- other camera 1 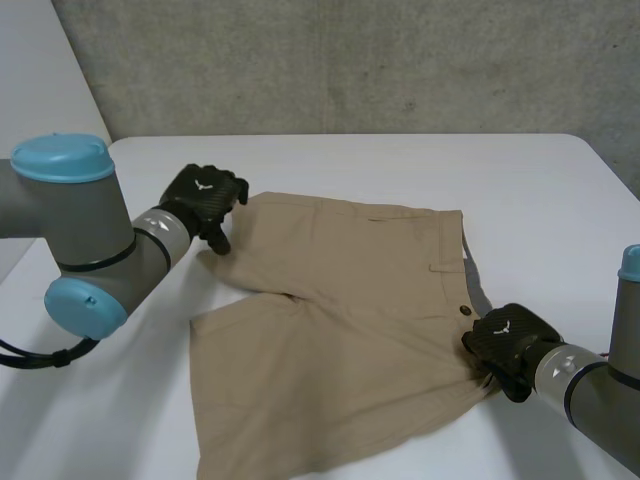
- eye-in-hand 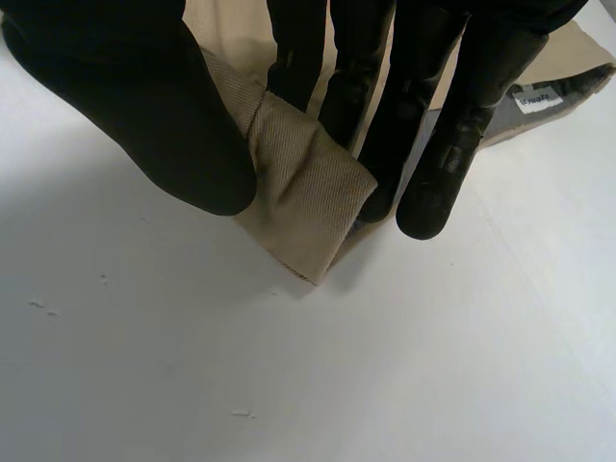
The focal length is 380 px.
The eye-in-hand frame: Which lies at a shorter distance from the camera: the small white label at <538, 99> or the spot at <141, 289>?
The spot at <141, 289>.
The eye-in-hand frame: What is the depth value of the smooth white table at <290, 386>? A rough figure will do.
13 cm.
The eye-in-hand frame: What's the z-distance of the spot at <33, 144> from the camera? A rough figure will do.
12 cm.
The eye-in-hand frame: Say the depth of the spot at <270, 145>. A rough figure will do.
12 cm.
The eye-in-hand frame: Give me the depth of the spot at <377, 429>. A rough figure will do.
14 cm.
